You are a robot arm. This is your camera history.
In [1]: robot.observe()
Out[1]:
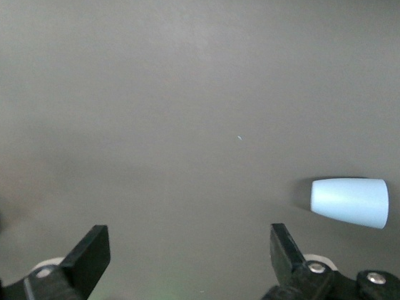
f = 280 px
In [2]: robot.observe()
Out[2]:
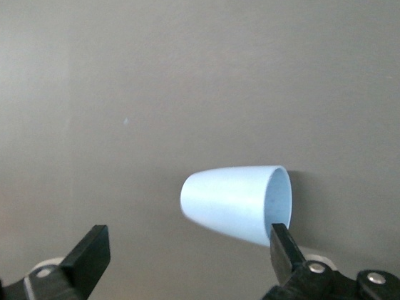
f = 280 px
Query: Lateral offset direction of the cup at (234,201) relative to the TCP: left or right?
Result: In this image, the cup at (234,201) sits on the gripper's right.
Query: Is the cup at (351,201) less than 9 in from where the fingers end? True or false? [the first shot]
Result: False
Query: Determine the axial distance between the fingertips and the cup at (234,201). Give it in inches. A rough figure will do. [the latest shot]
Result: Along where the gripper points, the separation between its tips and the cup at (234,201) is 4 in.
